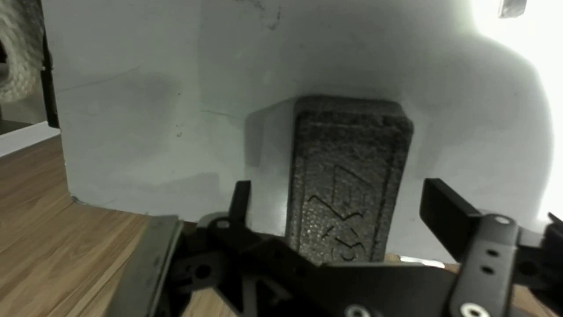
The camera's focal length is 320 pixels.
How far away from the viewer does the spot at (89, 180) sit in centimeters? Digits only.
19.4

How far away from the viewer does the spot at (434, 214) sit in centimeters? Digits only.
14.9

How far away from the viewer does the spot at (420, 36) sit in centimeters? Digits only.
14.4

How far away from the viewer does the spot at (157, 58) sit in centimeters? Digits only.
16.5

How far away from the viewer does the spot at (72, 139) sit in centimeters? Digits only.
18.8

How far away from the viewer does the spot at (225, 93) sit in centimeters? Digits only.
16.6

